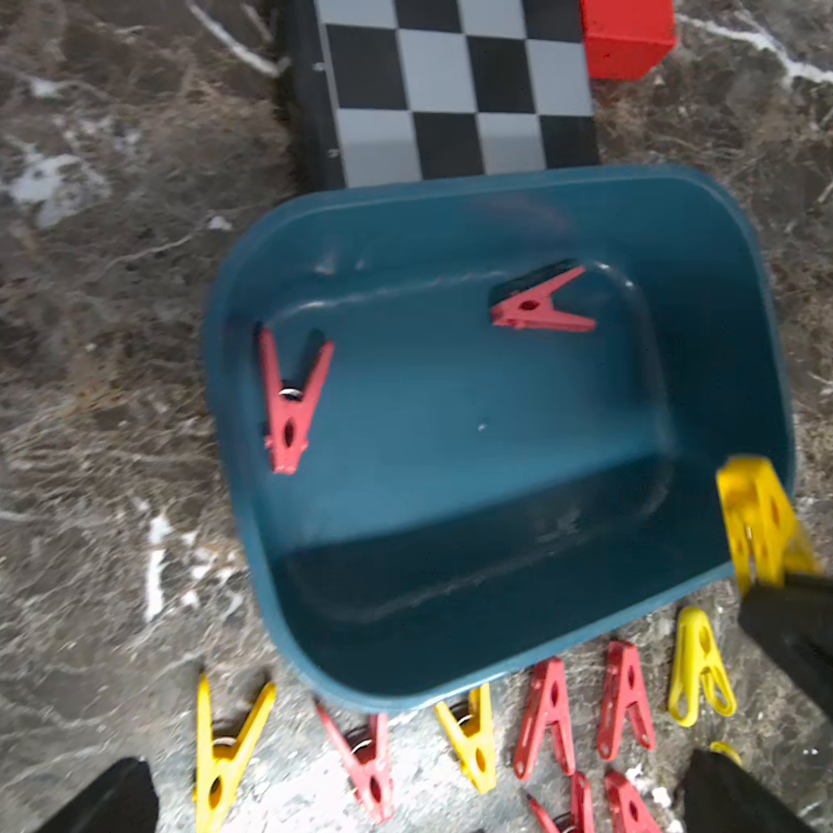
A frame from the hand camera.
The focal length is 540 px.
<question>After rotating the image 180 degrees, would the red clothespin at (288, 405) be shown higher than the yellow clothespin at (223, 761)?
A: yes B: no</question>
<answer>B</answer>
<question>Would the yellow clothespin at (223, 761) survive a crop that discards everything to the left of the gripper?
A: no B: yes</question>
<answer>A</answer>
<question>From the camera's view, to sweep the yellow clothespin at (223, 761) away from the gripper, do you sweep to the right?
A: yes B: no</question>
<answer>B</answer>
